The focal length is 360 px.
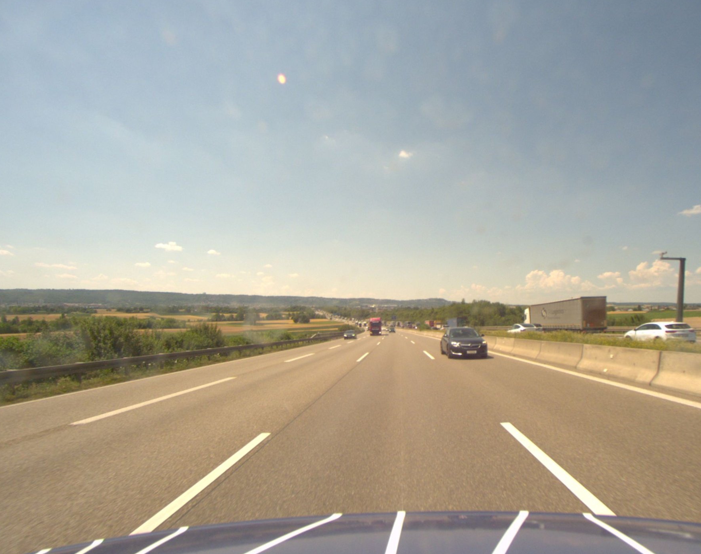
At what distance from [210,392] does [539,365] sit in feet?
37.6

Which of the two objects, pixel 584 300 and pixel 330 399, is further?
pixel 584 300

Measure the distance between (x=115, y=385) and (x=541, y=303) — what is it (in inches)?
1702

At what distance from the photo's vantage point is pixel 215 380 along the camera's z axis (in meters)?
13.4

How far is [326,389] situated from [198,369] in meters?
10.2

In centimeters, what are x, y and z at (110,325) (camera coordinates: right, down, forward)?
(-1110, 246, 1875)

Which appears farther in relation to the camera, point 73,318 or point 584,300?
point 584,300

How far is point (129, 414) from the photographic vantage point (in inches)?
323

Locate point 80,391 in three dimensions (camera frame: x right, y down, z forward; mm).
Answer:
(-7988, 3531, 11779)

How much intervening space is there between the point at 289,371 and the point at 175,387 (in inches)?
164

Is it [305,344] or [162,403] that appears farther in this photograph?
[305,344]

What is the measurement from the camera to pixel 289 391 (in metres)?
10.1

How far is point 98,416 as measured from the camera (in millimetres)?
8195

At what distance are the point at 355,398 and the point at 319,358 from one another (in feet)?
42.1

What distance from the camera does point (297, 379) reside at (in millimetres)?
12316

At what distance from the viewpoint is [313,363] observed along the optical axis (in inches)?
704

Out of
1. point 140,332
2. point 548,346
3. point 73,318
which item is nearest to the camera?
point 548,346

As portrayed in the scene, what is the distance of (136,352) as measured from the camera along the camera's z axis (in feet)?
64.8

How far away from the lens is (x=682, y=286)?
31.7 m

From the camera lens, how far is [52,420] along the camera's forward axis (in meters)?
8.09

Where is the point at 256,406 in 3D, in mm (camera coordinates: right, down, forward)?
(-2079, 2955, 8254)

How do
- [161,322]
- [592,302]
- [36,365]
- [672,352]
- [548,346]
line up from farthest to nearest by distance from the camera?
[592,302] → [161,322] → [36,365] → [548,346] → [672,352]

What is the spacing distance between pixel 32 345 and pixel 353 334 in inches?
1755
